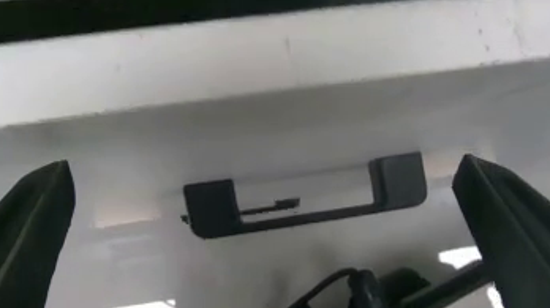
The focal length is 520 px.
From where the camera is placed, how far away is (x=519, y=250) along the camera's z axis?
0.333 feet

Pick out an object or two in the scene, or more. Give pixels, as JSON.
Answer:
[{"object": "black drawer handle", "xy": [399, 182]}]

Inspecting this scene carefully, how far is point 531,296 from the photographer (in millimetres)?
97

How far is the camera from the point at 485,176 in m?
0.12

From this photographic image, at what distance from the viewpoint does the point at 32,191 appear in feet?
0.34

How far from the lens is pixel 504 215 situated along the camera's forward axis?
107mm
